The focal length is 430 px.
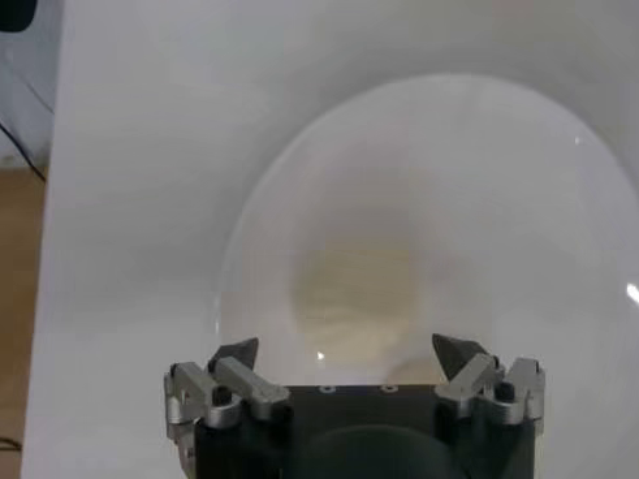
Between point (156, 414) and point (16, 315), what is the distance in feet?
2.87

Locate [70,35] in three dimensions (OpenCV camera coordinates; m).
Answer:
(-0.148, -0.121, 0.255)

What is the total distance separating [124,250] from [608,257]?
33.1cm

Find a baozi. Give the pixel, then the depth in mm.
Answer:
(355, 293), 284 mm

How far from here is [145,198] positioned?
26.6cm

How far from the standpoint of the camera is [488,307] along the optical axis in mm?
299

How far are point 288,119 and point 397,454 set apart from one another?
212mm

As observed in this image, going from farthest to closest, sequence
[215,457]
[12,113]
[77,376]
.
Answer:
1. [12,113]
2. [77,376]
3. [215,457]

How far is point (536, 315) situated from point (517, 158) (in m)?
0.11

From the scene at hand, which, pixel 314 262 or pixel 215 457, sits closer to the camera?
pixel 215 457

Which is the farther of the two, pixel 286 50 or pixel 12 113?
pixel 12 113

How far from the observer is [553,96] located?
0.965 ft

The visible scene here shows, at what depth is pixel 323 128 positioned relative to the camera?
264 mm

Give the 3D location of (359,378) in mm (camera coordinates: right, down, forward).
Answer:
(27, 94, 288)

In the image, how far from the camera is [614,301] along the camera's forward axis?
305 millimetres

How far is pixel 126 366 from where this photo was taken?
27.0 centimetres

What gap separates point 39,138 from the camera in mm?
735

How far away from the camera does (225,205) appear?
273mm
